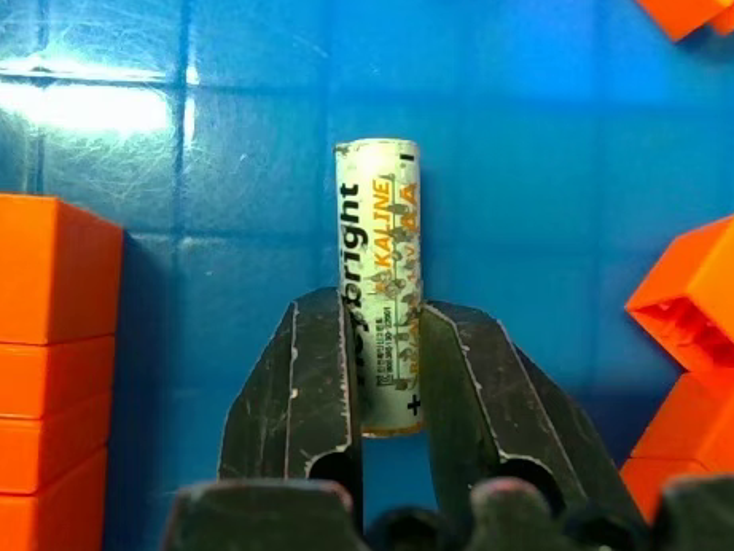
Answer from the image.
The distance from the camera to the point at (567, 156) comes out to 12.9 cm.
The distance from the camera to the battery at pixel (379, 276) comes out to 11.2 cm.
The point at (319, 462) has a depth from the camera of 6.3 cm.
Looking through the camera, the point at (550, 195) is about 12.8 cm away.
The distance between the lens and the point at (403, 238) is 11.0 cm.
